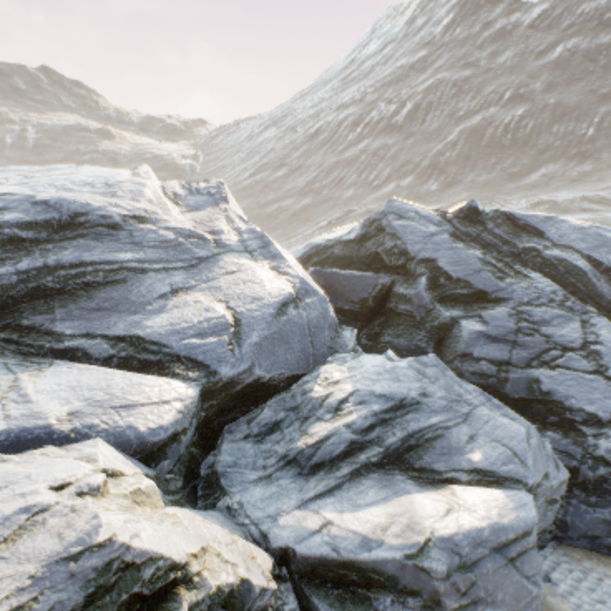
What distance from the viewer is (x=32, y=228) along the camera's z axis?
42.7ft

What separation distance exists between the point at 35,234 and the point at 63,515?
9.62 m

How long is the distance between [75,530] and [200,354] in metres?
5.76

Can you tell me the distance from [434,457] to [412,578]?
2.98m

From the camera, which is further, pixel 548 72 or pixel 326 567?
pixel 548 72

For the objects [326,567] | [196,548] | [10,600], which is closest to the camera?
[10,600]

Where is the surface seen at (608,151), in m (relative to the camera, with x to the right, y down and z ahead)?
(38.18, -19.45, 74.88)

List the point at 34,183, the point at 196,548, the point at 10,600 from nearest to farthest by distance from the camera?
the point at 10,600, the point at 196,548, the point at 34,183

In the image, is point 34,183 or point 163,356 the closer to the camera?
point 163,356

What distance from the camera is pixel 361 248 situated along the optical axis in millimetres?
20059

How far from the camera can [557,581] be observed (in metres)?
11.3

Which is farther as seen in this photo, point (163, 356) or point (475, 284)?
point (475, 284)

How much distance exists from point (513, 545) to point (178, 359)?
6.80 meters

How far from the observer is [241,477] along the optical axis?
10.2 m

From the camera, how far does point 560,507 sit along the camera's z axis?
12.9m

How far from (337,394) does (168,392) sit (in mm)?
4008

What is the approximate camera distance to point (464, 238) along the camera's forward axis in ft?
62.1

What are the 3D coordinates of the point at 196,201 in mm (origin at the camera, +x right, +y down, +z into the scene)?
(-3609, -3321, 17050)

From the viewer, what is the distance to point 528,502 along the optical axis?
9.51 metres

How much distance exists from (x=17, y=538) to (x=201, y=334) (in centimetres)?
654

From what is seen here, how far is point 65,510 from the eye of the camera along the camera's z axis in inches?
218

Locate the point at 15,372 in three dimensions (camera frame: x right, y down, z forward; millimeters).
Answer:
(-5639, 1312, 9621)

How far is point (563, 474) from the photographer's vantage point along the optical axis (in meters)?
11.6
